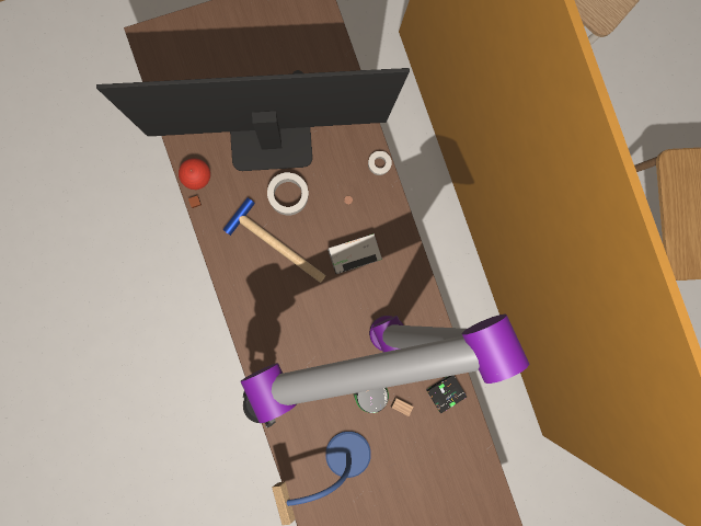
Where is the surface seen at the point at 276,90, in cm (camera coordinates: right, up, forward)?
(-15.4, 35.9, 128.1)

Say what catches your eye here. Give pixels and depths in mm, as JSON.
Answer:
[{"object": "monitor", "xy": [262, 107], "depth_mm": 1395}, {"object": "box", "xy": [446, 393], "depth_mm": 1674}]

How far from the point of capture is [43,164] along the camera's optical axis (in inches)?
92.86

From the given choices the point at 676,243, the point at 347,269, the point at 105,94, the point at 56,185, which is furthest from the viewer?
the point at 56,185

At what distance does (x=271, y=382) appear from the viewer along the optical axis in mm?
1062

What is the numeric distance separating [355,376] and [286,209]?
2.461 feet

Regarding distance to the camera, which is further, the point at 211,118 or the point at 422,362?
the point at 211,118

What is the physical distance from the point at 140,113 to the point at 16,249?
4.239 feet

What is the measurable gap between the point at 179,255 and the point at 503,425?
1.434 meters

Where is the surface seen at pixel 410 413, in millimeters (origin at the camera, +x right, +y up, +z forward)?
(162, -409, 1669)

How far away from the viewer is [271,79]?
1.212m

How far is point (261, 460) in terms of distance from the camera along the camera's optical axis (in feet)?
7.763

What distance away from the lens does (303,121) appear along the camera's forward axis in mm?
1530

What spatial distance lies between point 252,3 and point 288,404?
46.25 inches

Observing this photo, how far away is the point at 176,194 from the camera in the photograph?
238.7cm

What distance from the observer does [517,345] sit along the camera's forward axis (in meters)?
0.908

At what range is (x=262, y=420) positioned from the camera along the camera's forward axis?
1067 millimetres

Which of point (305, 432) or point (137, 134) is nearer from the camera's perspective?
point (305, 432)
